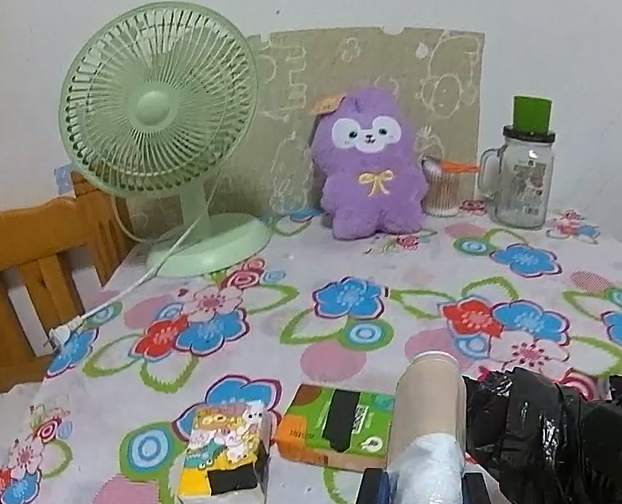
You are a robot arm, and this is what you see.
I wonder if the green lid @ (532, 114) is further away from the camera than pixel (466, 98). no
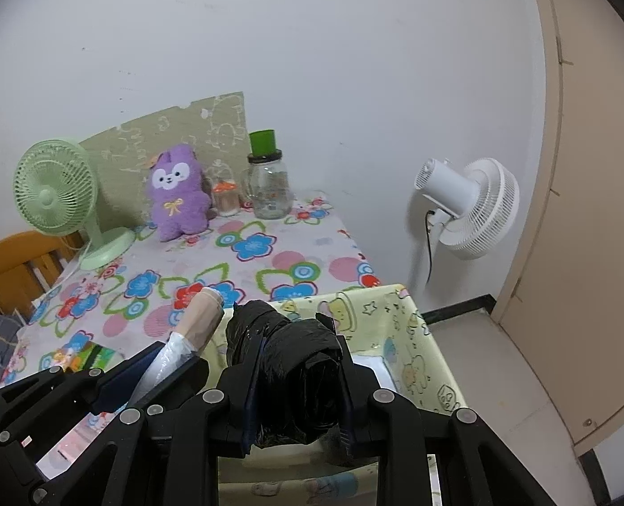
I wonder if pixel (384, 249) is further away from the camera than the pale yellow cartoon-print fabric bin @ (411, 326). yes
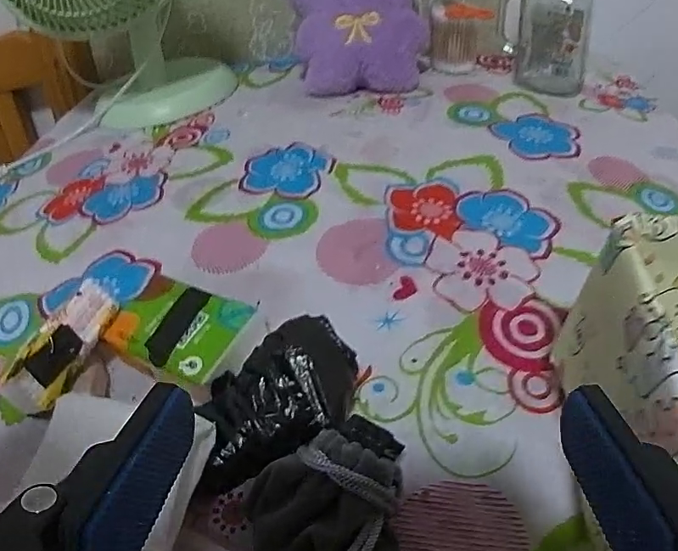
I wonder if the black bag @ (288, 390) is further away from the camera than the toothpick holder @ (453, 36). no
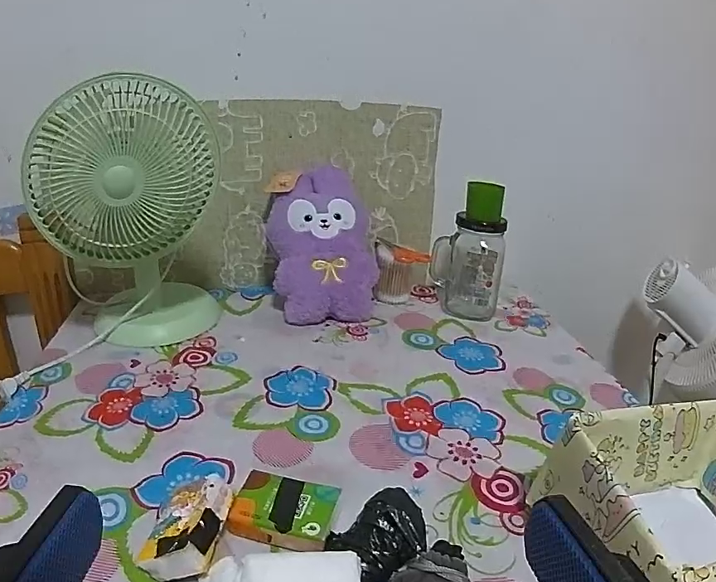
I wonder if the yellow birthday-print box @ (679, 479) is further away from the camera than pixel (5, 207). no
